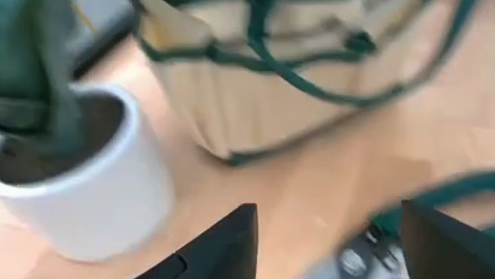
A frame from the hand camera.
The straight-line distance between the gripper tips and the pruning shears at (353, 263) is 12.2cm.
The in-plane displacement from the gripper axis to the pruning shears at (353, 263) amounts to 2.6cm right and 8.2cm down.
